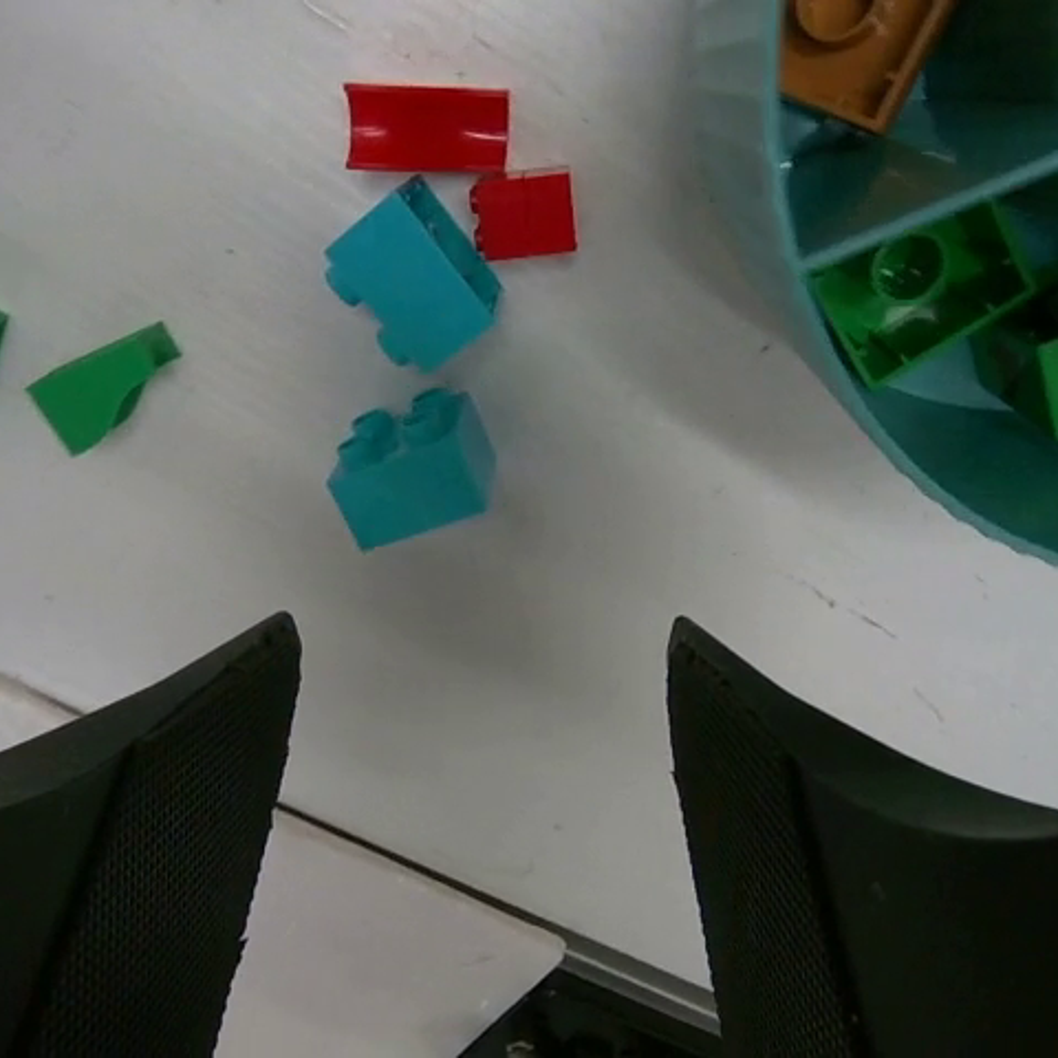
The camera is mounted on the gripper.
Operator: Which side should I shove the orange lego near (851,54) from, left or right, so it slides out of the frame across the closer side edge?
Robot: Left.
Operator: To widen the gap between the orange lego near (851,54) and the small red lego near (523,210), which way in the picture should the orange lego near (851,54) be slid, left or right?
Robot: Right.
